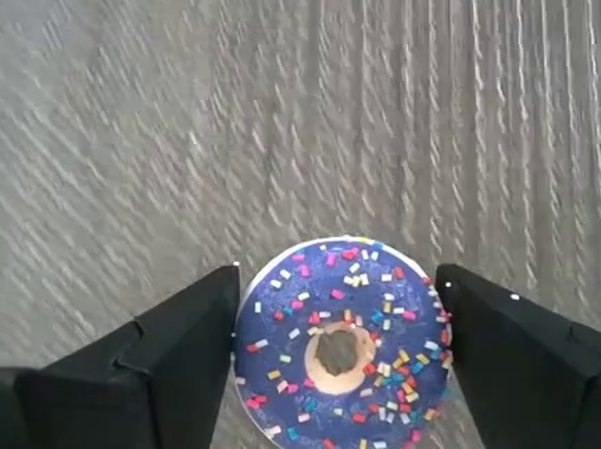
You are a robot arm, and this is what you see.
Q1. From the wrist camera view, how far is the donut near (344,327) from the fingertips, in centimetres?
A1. 1.8cm.

